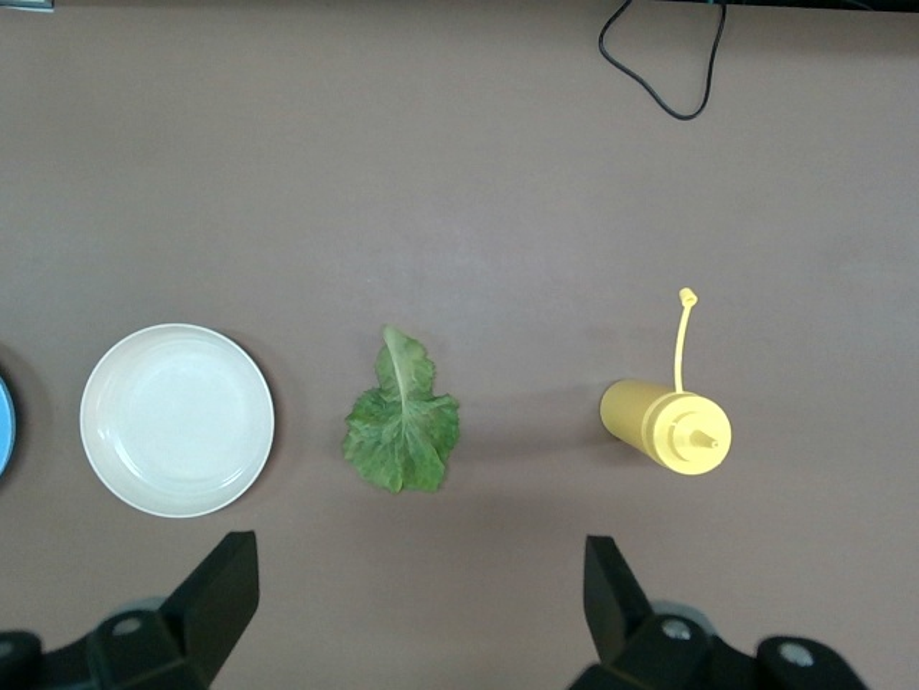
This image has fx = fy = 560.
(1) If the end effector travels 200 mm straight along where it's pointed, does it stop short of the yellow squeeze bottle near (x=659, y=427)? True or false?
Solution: True
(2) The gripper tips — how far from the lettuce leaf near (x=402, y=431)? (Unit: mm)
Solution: 405
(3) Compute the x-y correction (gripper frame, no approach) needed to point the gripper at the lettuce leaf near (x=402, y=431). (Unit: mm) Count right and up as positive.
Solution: -47, -72
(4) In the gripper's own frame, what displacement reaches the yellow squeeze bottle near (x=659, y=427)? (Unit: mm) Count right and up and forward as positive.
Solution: 163, -31, 256
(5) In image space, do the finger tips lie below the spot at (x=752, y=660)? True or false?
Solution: False
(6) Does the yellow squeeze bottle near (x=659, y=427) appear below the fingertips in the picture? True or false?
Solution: False
